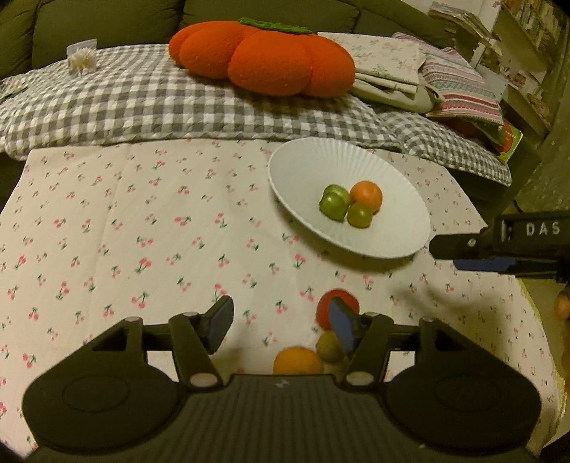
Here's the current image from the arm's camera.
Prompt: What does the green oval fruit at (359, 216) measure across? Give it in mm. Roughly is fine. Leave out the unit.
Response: 31

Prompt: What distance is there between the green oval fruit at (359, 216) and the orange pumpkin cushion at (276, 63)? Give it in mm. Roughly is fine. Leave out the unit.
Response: 253

